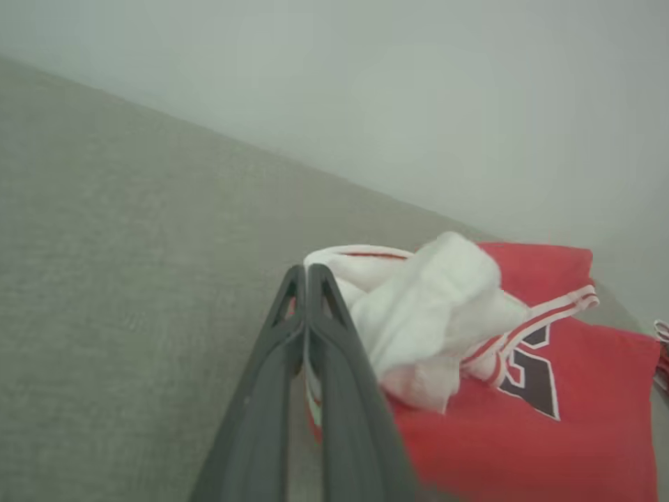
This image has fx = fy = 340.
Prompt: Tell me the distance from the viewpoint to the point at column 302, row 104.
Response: 47.4 cm.

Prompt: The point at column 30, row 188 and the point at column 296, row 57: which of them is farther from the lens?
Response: The point at column 296, row 57.

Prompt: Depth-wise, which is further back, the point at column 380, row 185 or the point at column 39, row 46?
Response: The point at column 380, row 185.

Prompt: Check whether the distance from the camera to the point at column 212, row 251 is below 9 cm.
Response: No.

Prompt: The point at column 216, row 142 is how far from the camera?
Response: 30.3 cm.

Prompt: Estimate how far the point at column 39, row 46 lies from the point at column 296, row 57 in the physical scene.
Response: 31.7 cm.

